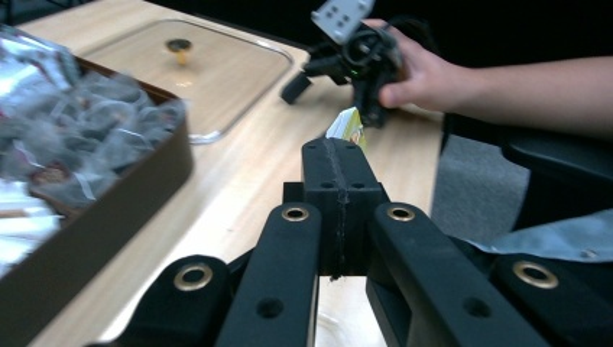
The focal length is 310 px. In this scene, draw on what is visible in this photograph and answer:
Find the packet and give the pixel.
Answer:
[346, 127]

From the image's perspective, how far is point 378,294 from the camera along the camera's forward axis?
81 mm

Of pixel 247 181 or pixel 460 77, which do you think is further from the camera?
pixel 460 77

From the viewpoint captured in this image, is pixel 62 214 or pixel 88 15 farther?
pixel 88 15

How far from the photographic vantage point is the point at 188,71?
42.1cm

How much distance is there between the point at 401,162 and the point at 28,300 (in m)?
0.329

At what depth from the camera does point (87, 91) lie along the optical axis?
10.73 inches

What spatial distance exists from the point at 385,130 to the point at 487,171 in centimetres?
125.8

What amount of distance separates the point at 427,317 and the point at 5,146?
286 mm

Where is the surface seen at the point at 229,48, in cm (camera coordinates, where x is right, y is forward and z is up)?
(-11.9, 47.9, 19.2)

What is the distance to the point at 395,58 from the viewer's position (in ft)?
1.030

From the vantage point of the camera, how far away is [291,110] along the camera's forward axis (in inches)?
15.45

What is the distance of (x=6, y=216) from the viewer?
191mm

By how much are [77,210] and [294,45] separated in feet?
1.386

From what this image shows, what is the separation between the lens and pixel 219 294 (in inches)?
2.24

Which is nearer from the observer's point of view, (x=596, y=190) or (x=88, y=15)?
(x=596, y=190)

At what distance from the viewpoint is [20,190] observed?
201 mm

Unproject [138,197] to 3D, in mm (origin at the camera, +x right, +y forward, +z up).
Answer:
(-126, 234, -18)
